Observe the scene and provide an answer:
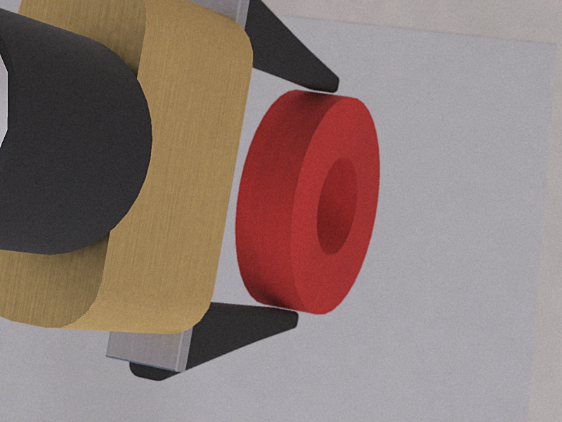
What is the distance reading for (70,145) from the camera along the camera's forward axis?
17.04 inches

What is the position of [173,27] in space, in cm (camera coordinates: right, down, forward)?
(-2.7, -4.6, 48.8)

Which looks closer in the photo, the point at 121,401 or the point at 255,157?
the point at 255,157

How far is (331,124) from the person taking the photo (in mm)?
612

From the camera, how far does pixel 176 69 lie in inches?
19.39

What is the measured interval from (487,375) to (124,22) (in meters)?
0.502

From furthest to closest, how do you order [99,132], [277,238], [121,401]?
[121,401], [277,238], [99,132]

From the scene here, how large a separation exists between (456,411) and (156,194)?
1.548 ft

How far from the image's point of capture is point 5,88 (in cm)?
40.9

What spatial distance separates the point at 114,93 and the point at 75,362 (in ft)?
1.655

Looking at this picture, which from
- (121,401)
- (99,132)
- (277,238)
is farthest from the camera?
(121,401)

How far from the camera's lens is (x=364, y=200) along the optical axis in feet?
2.125

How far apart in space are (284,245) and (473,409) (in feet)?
1.192

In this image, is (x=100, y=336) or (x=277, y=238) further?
(x=100, y=336)

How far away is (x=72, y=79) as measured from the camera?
1.430 feet

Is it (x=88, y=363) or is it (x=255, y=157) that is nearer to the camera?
(x=255, y=157)

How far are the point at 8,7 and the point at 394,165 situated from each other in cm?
21.2

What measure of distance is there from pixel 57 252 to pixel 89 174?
34 millimetres

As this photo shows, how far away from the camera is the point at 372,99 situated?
980 mm

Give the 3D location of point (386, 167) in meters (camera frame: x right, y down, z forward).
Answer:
(0.052, -0.022, 0.971)

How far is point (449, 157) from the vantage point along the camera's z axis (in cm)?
97.2

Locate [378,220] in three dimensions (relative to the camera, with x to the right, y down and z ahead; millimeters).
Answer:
(48, 5, 964)

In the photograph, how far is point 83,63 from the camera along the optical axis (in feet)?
1.465
